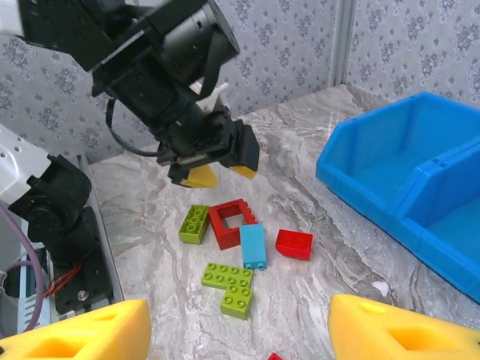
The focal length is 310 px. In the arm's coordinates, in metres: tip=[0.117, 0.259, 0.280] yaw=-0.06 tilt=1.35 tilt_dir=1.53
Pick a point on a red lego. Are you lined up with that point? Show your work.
Red lego: at (227, 236)
Where the gripper would land, going straight down: below the image
Offset right in the image ≈ -0.033 m
Offset up in the image ≈ 0.261 m
Image right, in the arm's axes = (cos(yaw), sin(yaw)) = (cos(-0.06), sin(-0.06)) = (0.998, -0.060)
Image up, in the arm's axes = (-sin(yaw), cos(yaw)) = (0.060, 0.998)
Move = offset right × image right + offset up × image up = -0.033 × (0.998, -0.060) + 0.261 × (0.060, 0.998) = (-0.017, 0.262) m
Goal = tip + move = (0.117, 0.259) + (-0.017, 0.262) = (0.100, 0.521) m
Distance to move = √((-0.017)² + 0.262²) = 0.263 m
Lined up (within 0.02 m)? 0.263 ≥ 0.02, so no
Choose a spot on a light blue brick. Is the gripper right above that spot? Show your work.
Light blue brick: at (252, 232)
Where the gripper would land, going straight down: below the image
Offset right in the image ≈ 0.002 m
Offset up in the image ≈ 0.245 m
Image right, in the arm's axes = (cos(yaw), sin(yaw)) = (cos(-0.06), sin(-0.06)) = (0.998, -0.060)
Image up, in the arm's axes = (-sin(yaw), cos(yaw)) = (0.060, 0.998)
Move = offset right × image right + offset up × image up = 0.002 × (0.998, -0.060) + 0.245 × (0.060, 0.998) = (0.017, 0.244) m
Goal = tip + move = (0.117, 0.259) + (0.017, 0.244) = (0.134, 0.503) m
Distance to move = √(0.017² + 0.244²) = 0.245 m
Lined up (within 0.02 m)? 0.245 ≥ 0.02, so no
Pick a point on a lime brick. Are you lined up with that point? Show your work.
Lime brick: at (195, 224)
Where the gripper would land, going straight down: below the image
Offset right in the image ≈ -0.083 m
Offset up in the image ≈ 0.294 m
Image right, in the arm's axes = (cos(yaw), sin(yaw)) = (cos(-0.06), sin(-0.06)) = (0.998, -0.060)
Image up, in the arm's axes = (-sin(yaw), cos(yaw)) = (0.060, 0.998)
Move = offset right × image right + offset up × image up = -0.083 × (0.998, -0.060) + 0.294 × (0.060, 0.998) = (-0.065, 0.298) m
Goal = tip + move = (0.117, 0.259) + (-0.065, 0.298) = (0.052, 0.557) m
Distance to move = √((-0.065)² + 0.298²) = 0.305 m
Lined up (within 0.02 m)? 0.305 ≥ 0.02, so no
